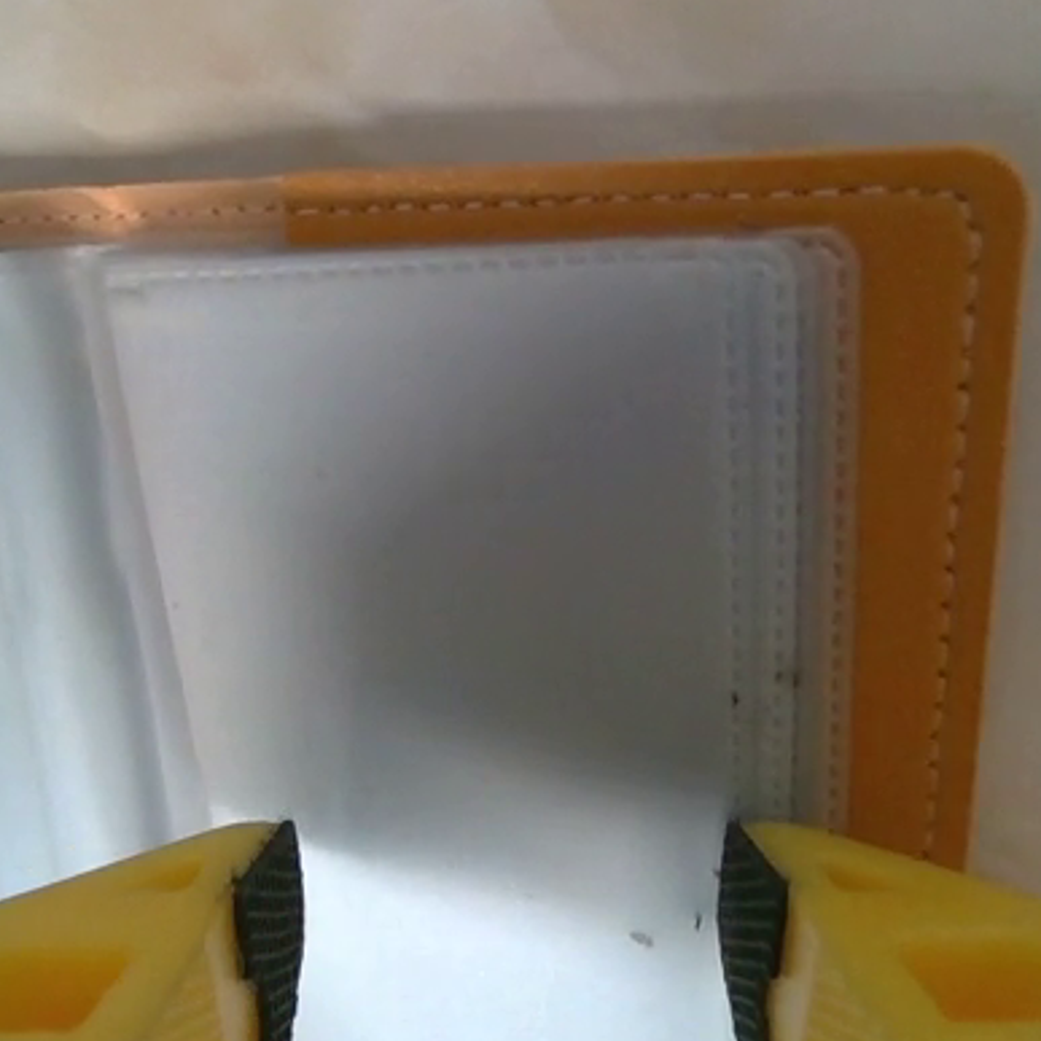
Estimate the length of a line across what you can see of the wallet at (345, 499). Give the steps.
Actual span ~ 6.8 cm
Opposite edges: (327, 174), (366, 864)
Span in pixels = sqrt((366 - 327)**2 + (864 - 174)**2) = 691 px
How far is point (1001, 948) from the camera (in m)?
0.069
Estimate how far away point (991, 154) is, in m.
0.078
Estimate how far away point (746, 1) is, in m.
0.082
